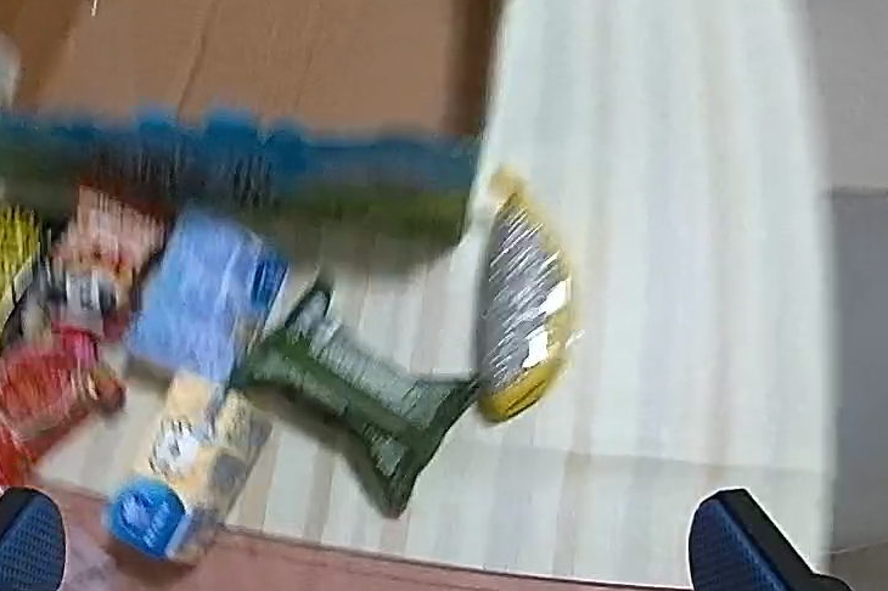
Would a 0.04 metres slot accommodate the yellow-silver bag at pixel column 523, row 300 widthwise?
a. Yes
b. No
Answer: b.
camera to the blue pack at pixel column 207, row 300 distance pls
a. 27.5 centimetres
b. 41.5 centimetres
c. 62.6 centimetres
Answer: b.
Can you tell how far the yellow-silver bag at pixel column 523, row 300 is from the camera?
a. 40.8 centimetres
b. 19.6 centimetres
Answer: a.
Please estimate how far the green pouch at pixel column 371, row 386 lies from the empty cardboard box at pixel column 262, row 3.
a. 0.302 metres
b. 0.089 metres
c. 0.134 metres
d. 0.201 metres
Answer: a.
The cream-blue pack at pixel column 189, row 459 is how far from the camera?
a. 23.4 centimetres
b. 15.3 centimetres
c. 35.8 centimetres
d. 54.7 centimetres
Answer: c.
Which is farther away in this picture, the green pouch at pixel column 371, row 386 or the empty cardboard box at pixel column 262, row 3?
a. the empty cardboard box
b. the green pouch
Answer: a.
